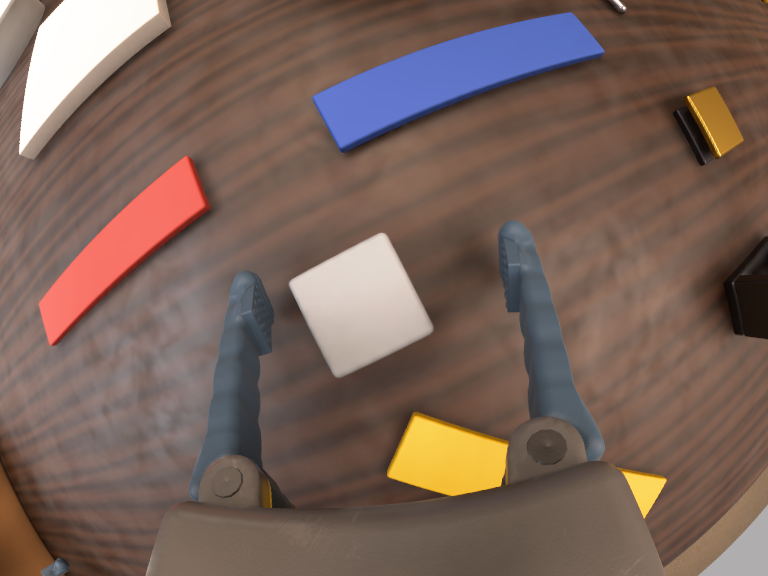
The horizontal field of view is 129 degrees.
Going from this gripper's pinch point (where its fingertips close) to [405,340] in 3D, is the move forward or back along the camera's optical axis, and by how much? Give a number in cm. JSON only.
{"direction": "back", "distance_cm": 3.1}

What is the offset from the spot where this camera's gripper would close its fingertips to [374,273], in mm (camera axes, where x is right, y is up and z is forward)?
(-2, -3, -30)

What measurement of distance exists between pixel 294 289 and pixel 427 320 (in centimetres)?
6.0

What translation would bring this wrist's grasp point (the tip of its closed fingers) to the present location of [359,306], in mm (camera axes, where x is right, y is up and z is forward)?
(-8, -17, -30)

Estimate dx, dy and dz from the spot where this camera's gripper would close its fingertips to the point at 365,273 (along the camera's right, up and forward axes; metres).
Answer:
(-0.006, -0.003, -0.030)

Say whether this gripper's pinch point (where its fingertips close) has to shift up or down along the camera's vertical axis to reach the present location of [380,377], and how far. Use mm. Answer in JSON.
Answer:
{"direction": "down", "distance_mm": 61}

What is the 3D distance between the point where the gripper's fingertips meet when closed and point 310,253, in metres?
0.05

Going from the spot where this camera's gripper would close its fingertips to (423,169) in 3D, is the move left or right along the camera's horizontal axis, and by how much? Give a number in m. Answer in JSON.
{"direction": "right", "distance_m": 0.026}

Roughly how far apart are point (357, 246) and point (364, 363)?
0.168 feet

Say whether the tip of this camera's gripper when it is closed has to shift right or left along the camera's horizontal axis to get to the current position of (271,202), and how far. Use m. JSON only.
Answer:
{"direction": "left", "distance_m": 0.067}

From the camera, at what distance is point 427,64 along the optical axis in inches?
7.23

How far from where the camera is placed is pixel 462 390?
0.622 feet

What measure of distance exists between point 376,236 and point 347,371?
6.1 centimetres

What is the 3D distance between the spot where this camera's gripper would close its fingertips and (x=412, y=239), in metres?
0.03

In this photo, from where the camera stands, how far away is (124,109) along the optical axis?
207mm

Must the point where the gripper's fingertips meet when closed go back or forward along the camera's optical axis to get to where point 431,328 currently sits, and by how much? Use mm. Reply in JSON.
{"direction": "back", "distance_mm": 31}

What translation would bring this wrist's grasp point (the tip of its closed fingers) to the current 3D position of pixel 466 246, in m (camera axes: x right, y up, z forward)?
(0.050, 0.015, 0.014)

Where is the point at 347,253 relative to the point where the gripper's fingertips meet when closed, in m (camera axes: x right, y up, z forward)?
(-0.014, 0.006, -0.029)

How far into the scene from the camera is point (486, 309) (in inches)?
7.45

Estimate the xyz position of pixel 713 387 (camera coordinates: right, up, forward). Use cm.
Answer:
(27.0, -8.1, 17.6)
